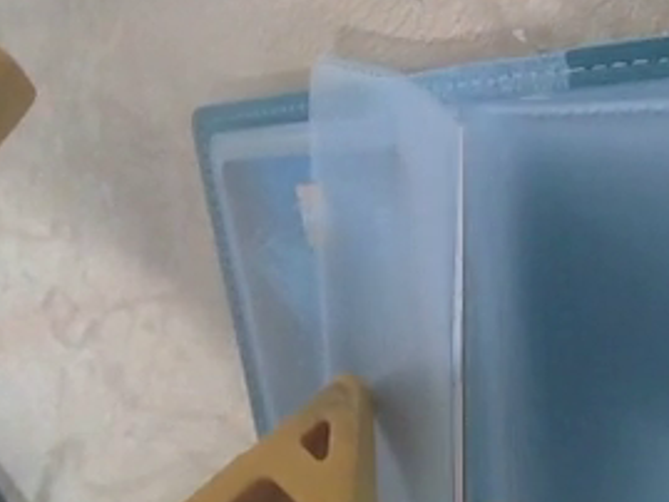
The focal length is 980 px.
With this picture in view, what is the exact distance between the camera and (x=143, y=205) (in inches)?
9.71

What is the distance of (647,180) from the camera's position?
0.341 feet

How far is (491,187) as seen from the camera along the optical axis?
0.13 meters

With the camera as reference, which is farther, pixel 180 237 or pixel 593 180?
pixel 180 237

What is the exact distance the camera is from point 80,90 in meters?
0.26

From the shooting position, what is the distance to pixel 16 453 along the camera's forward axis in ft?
1.45

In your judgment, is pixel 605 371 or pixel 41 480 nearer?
pixel 605 371

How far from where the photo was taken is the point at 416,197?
14.1 cm

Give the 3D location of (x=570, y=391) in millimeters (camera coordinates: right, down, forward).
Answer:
(30, 18, 124)

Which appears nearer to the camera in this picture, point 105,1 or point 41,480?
point 105,1

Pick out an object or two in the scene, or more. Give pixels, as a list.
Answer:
- clear pocket [394,294]

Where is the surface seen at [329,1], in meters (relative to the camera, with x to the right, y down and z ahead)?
(0.000, -0.040, 0.156)

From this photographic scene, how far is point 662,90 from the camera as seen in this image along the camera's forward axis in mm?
99

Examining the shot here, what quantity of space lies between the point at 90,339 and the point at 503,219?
20.9 cm

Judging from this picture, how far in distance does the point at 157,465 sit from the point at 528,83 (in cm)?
20.2

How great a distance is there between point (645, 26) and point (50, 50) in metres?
0.20

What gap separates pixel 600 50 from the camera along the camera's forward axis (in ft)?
0.35

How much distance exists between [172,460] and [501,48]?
0.607ft
